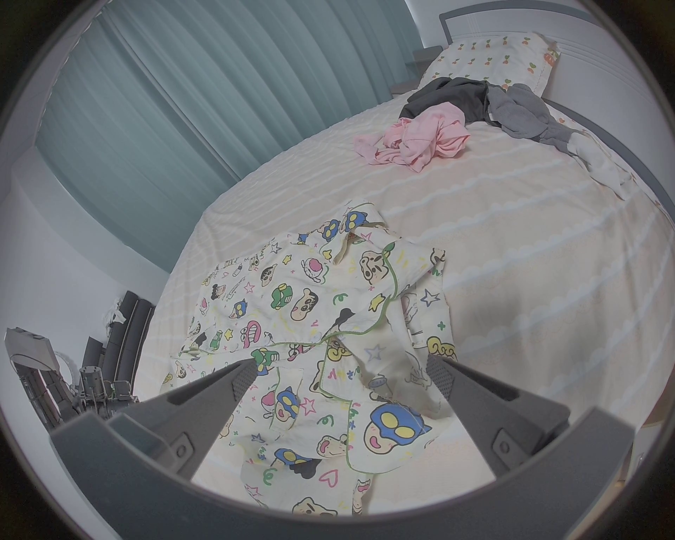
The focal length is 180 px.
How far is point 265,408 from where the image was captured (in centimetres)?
20.5

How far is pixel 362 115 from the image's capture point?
29.42 inches

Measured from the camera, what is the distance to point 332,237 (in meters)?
0.298

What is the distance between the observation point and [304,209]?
43.4 cm

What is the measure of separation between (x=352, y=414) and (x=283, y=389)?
4.56 inches

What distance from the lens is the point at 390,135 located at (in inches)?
14.68

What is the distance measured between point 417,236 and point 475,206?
0.354ft

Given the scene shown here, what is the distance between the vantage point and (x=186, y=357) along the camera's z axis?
0.323m

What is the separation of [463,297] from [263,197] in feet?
2.298

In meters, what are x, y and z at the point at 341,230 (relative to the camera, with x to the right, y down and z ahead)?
(0.007, -0.061, 0.275)

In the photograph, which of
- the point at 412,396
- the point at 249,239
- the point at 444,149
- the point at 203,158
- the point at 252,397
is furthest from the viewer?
the point at 203,158

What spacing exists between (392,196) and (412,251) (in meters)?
0.184

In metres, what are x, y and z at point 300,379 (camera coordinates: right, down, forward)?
(-0.047, 0.142, 0.211)

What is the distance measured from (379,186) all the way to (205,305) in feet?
1.692

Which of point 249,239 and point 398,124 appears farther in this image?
point 249,239

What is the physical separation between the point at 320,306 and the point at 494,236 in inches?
10.28

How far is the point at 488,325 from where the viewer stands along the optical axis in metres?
0.152

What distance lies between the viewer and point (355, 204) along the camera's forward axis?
10.88 inches

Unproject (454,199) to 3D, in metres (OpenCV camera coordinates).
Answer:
(0.189, -0.113, 0.251)

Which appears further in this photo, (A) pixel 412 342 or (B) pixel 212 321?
(B) pixel 212 321

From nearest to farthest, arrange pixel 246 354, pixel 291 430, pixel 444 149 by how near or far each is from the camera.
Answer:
1. pixel 291 430
2. pixel 246 354
3. pixel 444 149

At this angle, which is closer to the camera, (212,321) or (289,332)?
(289,332)

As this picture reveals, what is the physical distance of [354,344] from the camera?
20.9 cm
